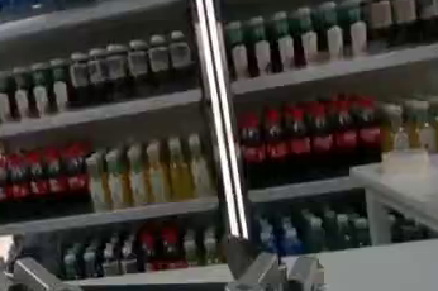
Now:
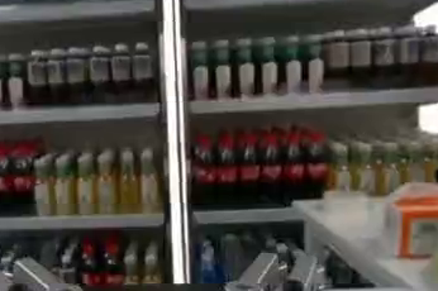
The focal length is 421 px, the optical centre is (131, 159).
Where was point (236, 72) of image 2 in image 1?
[275, 47]
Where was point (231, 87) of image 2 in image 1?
[271, 63]
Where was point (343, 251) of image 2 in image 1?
[410, 209]
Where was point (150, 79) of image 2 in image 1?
[189, 65]
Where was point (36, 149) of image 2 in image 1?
[85, 149]
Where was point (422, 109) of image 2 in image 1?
out of view
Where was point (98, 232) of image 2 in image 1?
[154, 221]
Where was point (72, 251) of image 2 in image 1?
[131, 242]
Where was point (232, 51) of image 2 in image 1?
[268, 26]
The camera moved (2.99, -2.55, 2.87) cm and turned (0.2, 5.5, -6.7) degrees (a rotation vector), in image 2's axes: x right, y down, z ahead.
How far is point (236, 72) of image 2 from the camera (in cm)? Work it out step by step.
Match in image 1: (275, 47)
Lens distortion: small
Corrected for the turn = (275, 47) rotated by (-0.2, -5.5, 6.7) degrees = (243, 66)
Shift in x = 243 − 236 = 7 px, too small to triangulate
Depth ≈ 137.4 cm
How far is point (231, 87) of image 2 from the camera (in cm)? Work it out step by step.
Match in image 1: (271, 63)
Lens distortion: small
Corrected for the turn = (271, 63) rotated by (-0.2, -5.5, 6.7) degrees = (237, 81)
Shift in x = 237 − 231 = 6 px, too small to triangulate
Depth ≈ 138.5 cm
